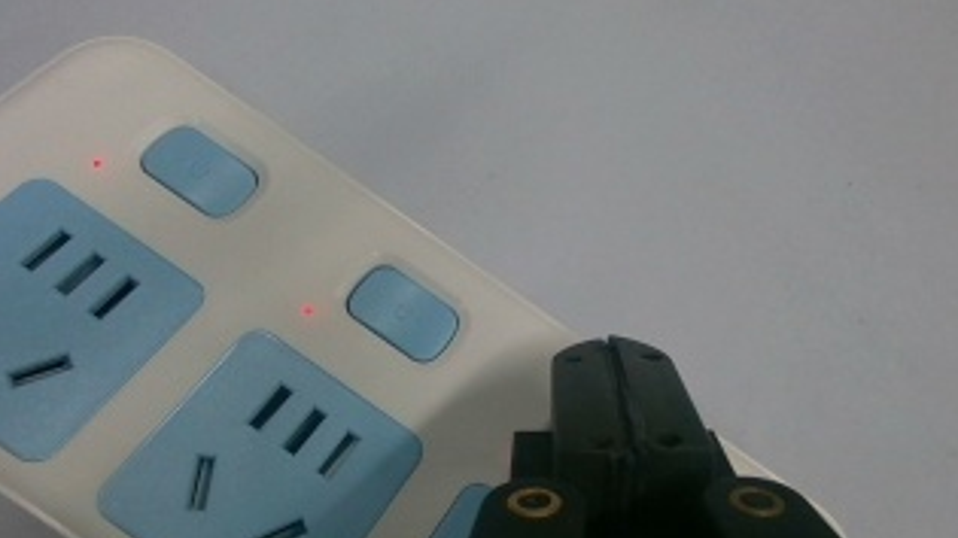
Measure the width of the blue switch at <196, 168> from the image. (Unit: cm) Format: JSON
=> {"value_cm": 1.1}
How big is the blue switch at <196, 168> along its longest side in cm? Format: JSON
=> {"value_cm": 1.8}
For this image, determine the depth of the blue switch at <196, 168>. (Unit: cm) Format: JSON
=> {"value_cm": 11.1}
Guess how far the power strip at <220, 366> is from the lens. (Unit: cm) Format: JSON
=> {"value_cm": 10.2}
